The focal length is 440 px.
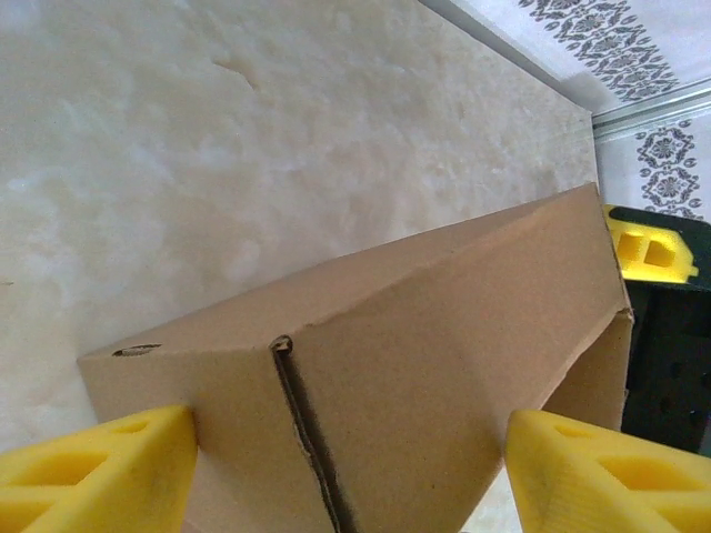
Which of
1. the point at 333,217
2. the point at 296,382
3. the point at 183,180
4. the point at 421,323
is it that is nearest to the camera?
the point at 296,382

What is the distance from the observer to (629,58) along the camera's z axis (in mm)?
532

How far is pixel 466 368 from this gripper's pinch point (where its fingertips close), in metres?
0.028

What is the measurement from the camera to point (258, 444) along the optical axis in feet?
0.256

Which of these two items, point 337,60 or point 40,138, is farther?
point 337,60

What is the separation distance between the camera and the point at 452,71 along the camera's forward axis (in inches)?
15.35

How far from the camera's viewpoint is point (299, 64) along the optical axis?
0.268 meters

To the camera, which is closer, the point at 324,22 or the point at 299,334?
the point at 299,334

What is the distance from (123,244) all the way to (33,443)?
0.084 metres

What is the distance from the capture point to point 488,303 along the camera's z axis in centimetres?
10.6

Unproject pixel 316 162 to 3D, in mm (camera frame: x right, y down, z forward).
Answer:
(-20, -66, 270)

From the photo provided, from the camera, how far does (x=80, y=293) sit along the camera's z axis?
0.177 meters

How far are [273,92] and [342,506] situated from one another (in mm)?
235

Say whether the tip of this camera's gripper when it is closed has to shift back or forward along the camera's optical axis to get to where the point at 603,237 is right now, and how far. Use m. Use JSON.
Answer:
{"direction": "forward", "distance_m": 0.067}

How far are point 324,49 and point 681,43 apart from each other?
480 mm

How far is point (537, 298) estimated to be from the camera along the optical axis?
121 mm

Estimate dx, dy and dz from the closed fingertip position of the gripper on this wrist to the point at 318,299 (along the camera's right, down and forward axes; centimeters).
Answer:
(-0.7, -2.8, 0.3)

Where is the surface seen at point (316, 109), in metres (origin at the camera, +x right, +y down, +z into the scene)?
(-0.020, -0.101, 0.274)

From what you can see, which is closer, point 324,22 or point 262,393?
point 262,393

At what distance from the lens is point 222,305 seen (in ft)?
0.620

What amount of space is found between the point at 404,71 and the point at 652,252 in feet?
0.772

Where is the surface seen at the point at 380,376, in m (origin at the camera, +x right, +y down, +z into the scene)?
(0.006, 0.019, 0.079)

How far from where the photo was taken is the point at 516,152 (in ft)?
1.514

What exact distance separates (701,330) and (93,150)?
0.276 meters

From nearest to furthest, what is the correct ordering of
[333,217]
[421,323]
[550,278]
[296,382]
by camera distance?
1. [296,382]
2. [421,323]
3. [550,278]
4. [333,217]

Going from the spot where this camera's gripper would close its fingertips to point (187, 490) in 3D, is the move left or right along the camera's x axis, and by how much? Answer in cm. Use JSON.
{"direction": "left", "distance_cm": 3.4}

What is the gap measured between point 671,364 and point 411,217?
18.8 centimetres
